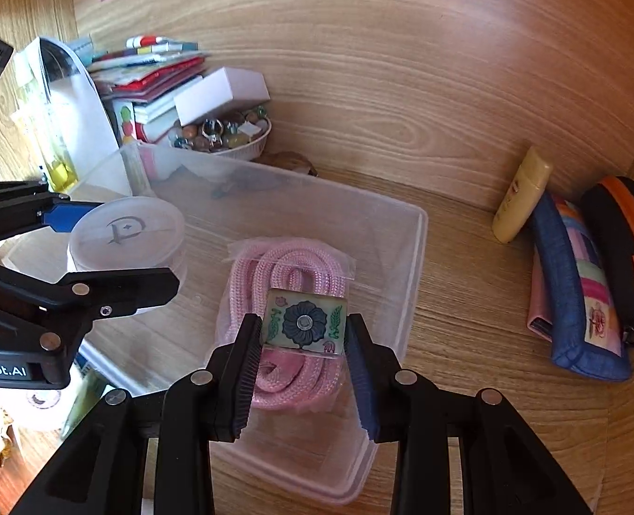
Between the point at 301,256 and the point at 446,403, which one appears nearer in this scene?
the point at 446,403

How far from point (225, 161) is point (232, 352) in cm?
14.8

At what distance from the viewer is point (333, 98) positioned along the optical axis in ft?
0.873

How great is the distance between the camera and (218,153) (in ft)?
0.786

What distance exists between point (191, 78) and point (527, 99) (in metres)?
0.348

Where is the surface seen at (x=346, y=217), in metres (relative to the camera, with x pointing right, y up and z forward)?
(0.019, 0.027, 0.191)

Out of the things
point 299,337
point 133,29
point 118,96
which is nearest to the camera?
point 299,337

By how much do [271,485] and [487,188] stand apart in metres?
0.333

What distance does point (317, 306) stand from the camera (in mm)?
119

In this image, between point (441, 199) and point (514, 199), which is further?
point (441, 199)

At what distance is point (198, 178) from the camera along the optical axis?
21.7 centimetres

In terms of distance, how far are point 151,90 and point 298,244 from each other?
206 mm

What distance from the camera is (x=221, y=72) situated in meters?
0.210

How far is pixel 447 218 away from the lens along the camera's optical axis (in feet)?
0.914

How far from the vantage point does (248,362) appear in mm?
88

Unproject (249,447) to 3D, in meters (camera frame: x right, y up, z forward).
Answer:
(-0.037, -0.111, 0.139)

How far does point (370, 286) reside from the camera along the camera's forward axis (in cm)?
21.8

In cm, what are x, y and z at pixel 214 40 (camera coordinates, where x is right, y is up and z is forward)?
(-11.1, 24.3, 24.3)

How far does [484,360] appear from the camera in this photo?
181 mm

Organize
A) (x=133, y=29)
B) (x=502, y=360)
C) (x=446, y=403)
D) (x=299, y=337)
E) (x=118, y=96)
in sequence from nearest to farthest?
(x=446, y=403)
(x=299, y=337)
(x=502, y=360)
(x=118, y=96)
(x=133, y=29)

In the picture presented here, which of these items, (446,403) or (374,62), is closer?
(446,403)

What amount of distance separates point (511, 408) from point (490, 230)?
0.260 metres

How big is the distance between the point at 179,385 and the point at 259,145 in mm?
247
